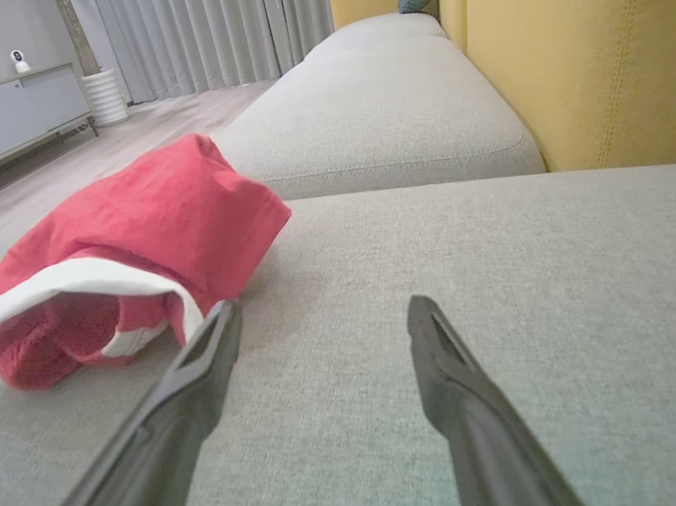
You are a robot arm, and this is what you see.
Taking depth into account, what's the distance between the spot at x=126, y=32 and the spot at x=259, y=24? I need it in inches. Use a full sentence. The distance separating the spot at x=126, y=32 and the spot at x=259, y=24 is roughly 46 inches.
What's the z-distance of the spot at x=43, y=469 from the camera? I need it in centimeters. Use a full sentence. The spot at x=43, y=469 lies at roughly 18 centimeters from the camera.
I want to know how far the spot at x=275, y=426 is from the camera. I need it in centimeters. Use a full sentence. Looking through the camera, the spot at x=275, y=426 is about 18 centimeters away.
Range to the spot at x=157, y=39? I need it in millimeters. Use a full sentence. The spot at x=157, y=39 sits 3555 millimeters from the camera.
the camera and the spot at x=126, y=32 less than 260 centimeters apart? no
